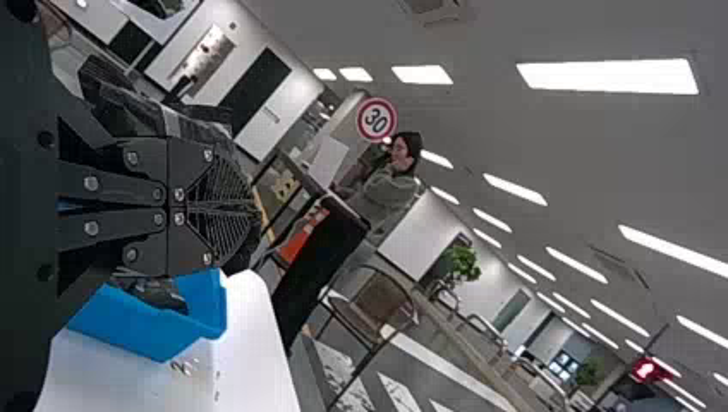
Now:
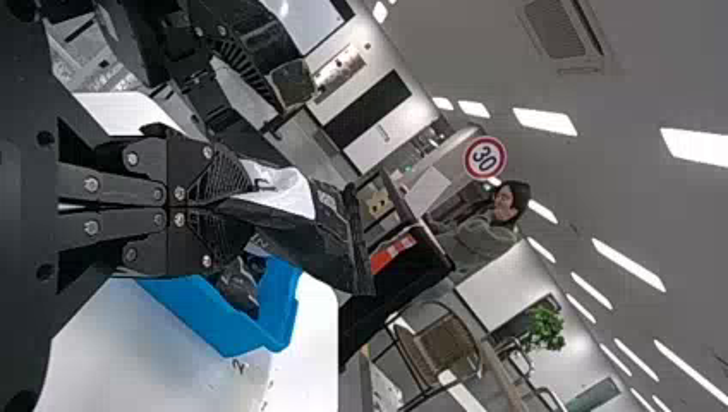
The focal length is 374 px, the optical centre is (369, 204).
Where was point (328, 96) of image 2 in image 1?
[203, 86]
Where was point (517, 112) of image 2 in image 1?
[396, 70]
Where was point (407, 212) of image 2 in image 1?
[314, 185]
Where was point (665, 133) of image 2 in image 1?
[521, 68]
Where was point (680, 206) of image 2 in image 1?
[544, 130]
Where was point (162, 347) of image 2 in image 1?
[84, 371]
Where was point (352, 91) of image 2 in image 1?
[229, 77]
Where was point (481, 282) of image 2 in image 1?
[399, 238]
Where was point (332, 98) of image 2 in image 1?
[208, 87]
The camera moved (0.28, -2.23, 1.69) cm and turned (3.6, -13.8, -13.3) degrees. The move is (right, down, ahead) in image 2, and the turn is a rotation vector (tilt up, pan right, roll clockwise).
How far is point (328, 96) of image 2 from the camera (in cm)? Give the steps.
Same point in image 1: (203, 86)
Lens distortion: small
Without the rotation = (203, 86) rotated by (-3.6, 13.8, 13.3) degrees = (329, 96)
Parallax in x = 329 − 328 = 1 px, too small to triangulate
Estimated depth ≈ 625.6 cm
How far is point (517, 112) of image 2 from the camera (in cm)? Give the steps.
Same point in image 1: (396, 70)
Lens distortion: small
Without the rotation = (396, 70) rotated by (-3.6, 13.8, 13.3) degrees = (517, 110)
Parallax in y = 110 − 112 = -2 px, too small to triangulate
Estimated depth ≈ 436.4 cm
